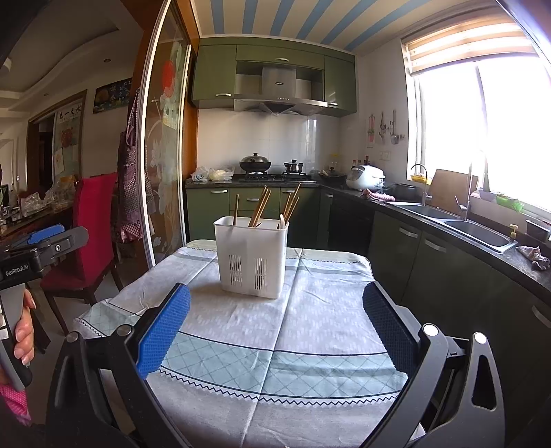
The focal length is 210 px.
[INFO] estimated depth of point (111, 160): 6.5ft.
[INFO] point (316, 112) distance to camera: 6.9ft.
[INFO] nearer to lens (point (399, 253) / point (414, 308)): Point (414, 308).
[INFO] depth reading for point (232, 244): 1.3ft.
[INFO] Euclidean point (316, 112)–point (384, 74): 3.0ft.
[INFO] point (111, 160) to point (400, 135) straight line: 10.5ft.
